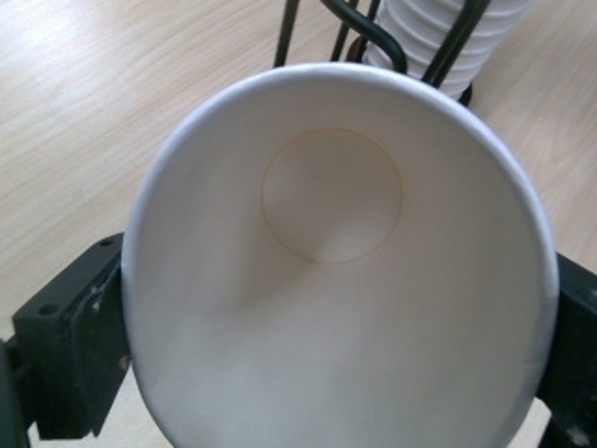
What depth does the camera see the spot at (465, 208) at? Answer: Roughly 8.6 centimetres
The spot at (23, 364) and the spot at (303, 183): which is further from the camera? Answer: The spot at (303, 183)
Which of the spot at (439, 109) and the spot at (118, 111) is at the greater distance from the camera? Answer: The spot at (118, 111)
What's the 3D distance the spot at (23, 364) to the spot at (303, 183)? Answer: Roughly 9.0 centimetres
